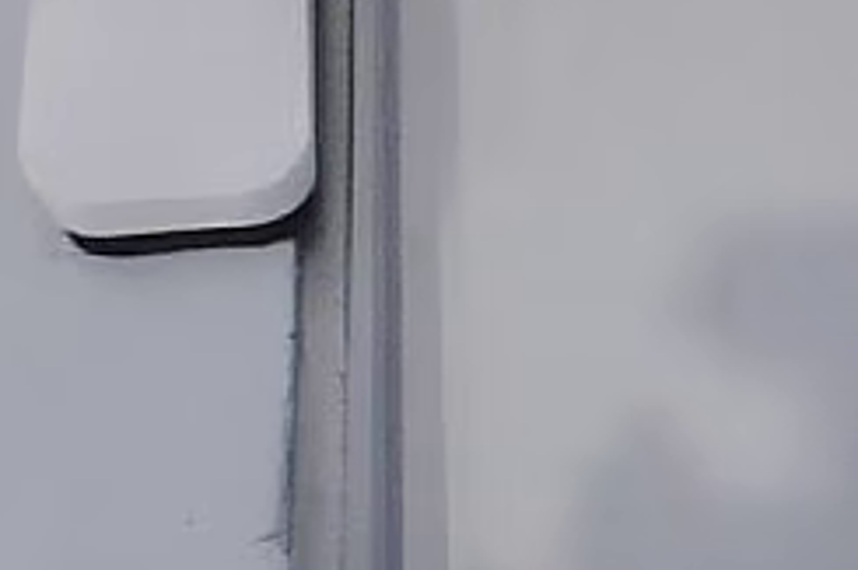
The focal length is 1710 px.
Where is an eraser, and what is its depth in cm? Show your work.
Pixel: (176, 26)
Endpoints: (29, 24), (313, 24)
Span in pixels = 313 - 29 = 284 px
Physical span ≈ 6.2 cm
Distance = focal length × physical span / span in pixels = 1710 × 6.2 / 284 = 37.3 cm
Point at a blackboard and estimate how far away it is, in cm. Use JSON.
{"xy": [355, 285], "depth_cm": 37.3}
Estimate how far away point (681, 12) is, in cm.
43.8
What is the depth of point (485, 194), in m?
0.40
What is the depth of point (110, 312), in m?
0.37
